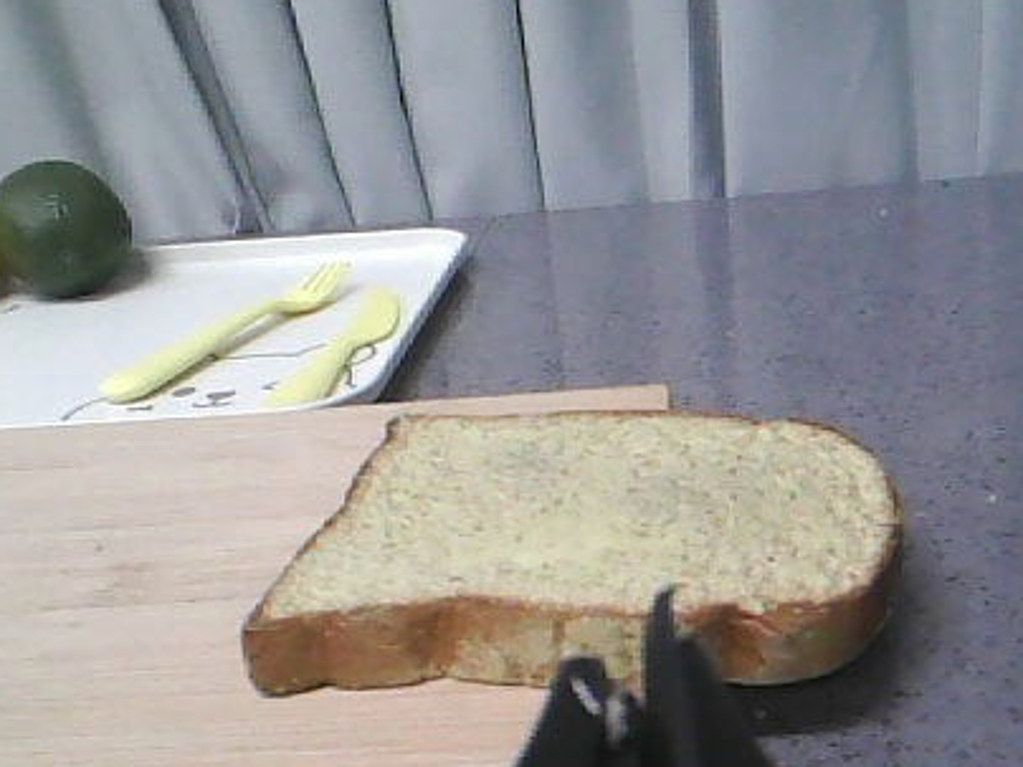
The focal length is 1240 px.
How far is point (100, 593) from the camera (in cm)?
32.7
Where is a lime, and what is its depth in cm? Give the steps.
Position in the image: (59, 231)
Edges: (14, 272), (104, 183)
Apparent size = √((104 - 14)² + (272 - 183)²) = 127 px
Physical size ≈ 6.4 cm
Distance = focal length · physical size / apparent size = 1240 · 6.4 / 127 = 62.5 cm
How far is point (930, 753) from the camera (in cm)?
26.0
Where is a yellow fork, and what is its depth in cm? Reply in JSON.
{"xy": [150, 373], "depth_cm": 51.0}
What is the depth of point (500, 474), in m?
0.328
